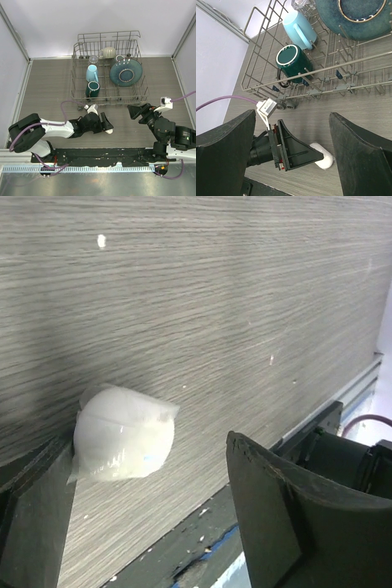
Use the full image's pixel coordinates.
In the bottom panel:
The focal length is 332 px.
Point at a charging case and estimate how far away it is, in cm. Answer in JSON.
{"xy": [122, 434], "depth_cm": 12.8}
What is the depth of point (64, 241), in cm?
12.7
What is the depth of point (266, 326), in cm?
25.7
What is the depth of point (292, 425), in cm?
35.5
